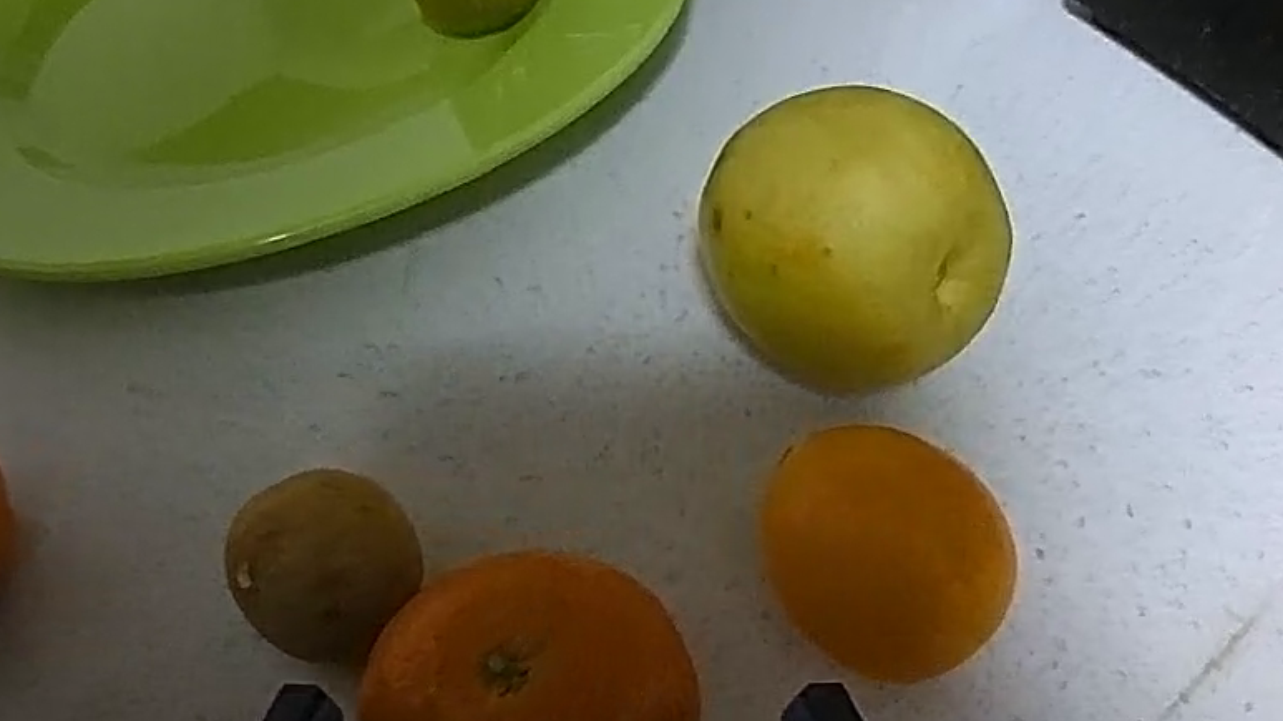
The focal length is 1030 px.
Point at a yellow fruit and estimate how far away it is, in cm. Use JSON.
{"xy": [855, 236], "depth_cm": 14.3}
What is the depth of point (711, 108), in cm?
22.1
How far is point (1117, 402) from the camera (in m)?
0.170
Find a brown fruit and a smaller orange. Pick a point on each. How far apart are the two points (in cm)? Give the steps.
Brown fruit: pixel (324, 560), depth ≈ 13.6 cm
Smaller orange: pixel (888, 552), depth ≈ 12.7 cm
Offset in the image plane ≈ 7.5 cm
Depth offset = 13.6 − 12.7 = 0.9 cm
Total distance = √(offset in the image plane² + depth offset²) = √(7.5² + 0.9²) = 7.6 cm
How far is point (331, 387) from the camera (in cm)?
18.2
